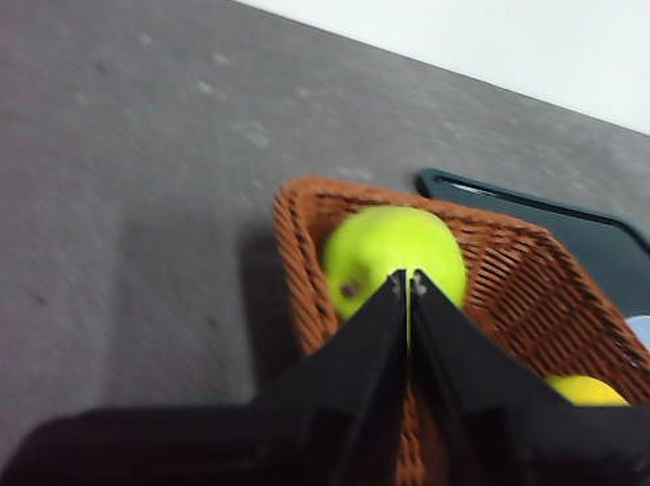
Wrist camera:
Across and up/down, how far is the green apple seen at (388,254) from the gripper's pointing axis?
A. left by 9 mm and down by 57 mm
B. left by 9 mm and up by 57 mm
A
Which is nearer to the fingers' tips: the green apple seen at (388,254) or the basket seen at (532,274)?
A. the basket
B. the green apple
B
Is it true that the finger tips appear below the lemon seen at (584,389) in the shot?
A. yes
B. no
B
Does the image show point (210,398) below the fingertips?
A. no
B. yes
B
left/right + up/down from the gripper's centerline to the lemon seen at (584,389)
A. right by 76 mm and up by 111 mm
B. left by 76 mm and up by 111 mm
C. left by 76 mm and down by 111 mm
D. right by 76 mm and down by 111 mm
D
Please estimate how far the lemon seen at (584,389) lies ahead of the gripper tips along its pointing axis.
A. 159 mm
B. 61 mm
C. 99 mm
C
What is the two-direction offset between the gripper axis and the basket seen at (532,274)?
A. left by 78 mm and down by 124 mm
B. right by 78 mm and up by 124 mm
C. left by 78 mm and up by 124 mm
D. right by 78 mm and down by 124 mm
D
